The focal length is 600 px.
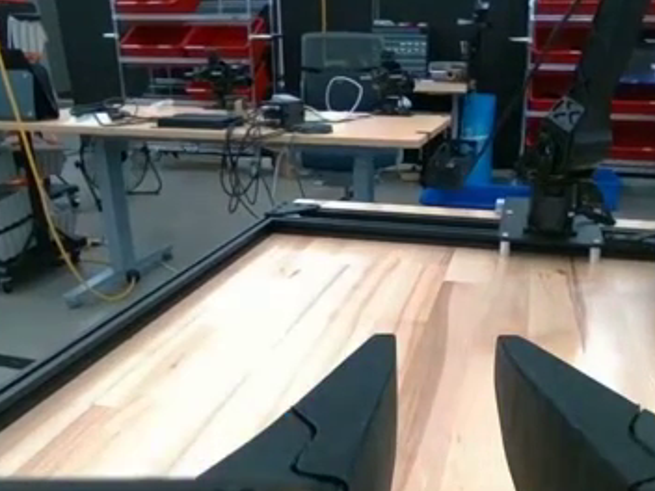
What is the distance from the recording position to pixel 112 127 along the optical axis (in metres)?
2.640

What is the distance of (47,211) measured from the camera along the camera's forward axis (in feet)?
10.800

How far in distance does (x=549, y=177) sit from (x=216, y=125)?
198.2 centimetres

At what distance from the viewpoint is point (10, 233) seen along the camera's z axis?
134.66 inches

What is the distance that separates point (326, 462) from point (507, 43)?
5177 millimetres

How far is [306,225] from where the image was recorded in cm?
86.7

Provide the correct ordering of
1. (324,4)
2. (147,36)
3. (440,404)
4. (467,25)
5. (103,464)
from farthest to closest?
(147,36), (324,4), (467,25), (440,404), (103,464)

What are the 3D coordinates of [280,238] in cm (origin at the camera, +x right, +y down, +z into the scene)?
(-6.3, -0.9, 85.1)

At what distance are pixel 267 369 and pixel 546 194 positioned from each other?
16.77 inches

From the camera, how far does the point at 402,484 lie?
0.363 m

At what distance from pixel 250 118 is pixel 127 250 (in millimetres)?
1277

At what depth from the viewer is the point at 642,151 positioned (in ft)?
13.276

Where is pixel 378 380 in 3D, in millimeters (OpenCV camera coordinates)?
(7, 19, 84)

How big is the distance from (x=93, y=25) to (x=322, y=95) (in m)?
3.794

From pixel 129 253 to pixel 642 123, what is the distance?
11.305 feet

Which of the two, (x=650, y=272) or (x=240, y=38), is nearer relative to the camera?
(x=650, y=272)

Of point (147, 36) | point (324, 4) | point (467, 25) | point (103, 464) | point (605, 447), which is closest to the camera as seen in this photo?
point (605, 447)

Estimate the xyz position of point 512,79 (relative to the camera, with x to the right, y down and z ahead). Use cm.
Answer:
(151.2, -135.6, 480.3)

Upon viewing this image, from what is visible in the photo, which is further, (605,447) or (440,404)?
(440,404)

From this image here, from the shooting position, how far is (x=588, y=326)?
0.551 m

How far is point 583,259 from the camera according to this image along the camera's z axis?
72.5 cm

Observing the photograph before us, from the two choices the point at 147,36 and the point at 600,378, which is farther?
the point at 147,36

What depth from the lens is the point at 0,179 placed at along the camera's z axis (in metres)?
3.320
